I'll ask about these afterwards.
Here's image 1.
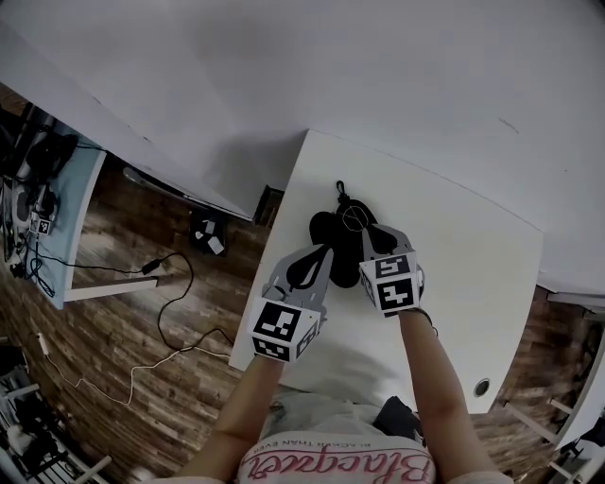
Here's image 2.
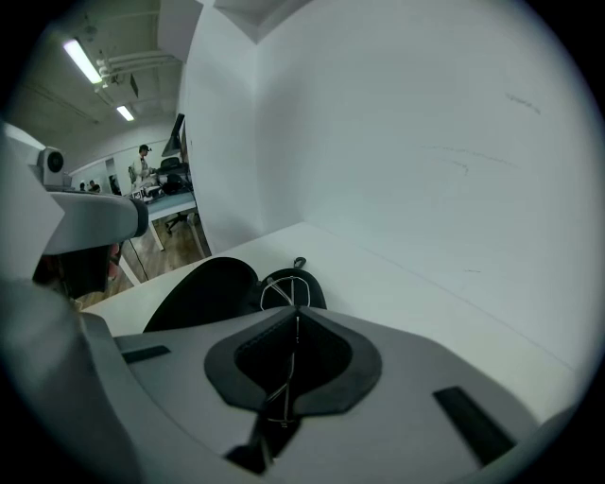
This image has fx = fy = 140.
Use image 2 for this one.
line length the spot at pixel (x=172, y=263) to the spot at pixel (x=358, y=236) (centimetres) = 194.2
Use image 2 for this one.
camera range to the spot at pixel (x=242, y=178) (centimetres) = 42.7
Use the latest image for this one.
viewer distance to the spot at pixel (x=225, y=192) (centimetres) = 41.1
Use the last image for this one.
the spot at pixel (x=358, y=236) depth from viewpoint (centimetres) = 26.4
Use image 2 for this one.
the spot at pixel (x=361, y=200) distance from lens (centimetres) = 23.3
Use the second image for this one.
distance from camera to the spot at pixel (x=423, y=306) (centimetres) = 16.1
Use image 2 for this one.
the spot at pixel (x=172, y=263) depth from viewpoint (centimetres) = 131.0
